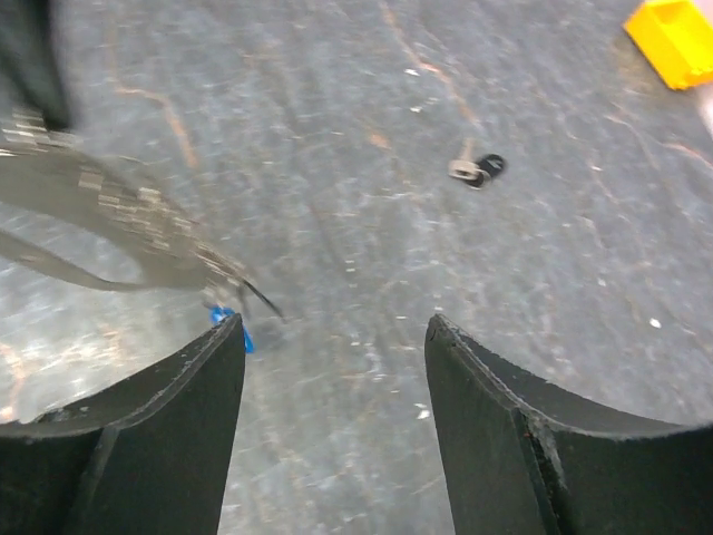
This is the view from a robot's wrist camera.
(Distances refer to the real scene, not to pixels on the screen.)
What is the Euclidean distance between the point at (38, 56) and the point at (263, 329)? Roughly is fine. 26 cm.
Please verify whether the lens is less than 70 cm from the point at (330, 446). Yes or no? Yes.
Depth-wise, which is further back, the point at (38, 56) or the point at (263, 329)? The point at (263, 329).
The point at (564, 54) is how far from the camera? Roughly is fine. 54 cm.
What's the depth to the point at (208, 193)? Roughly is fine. 40 cm.
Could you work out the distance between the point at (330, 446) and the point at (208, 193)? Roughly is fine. 22 cm.
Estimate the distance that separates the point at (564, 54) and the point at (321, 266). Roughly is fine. 38 cm.
